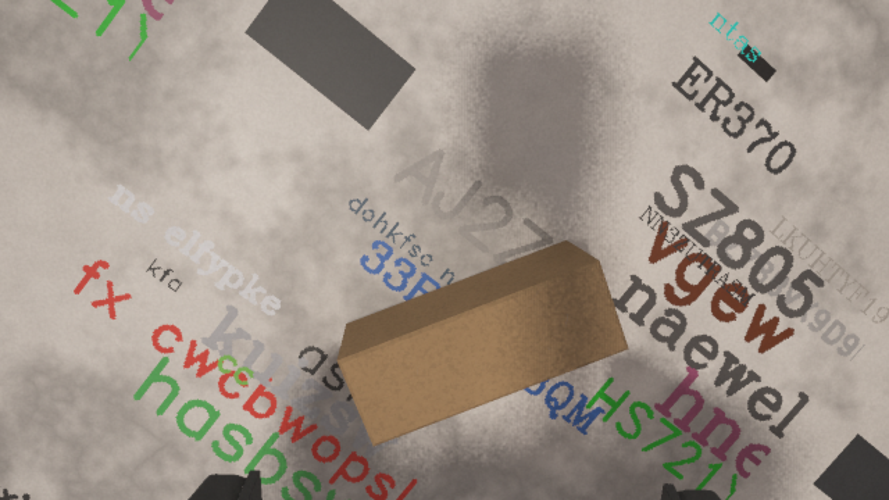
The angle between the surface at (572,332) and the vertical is 90°.
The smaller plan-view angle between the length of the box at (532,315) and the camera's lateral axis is 20°.
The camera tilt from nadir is 11°.
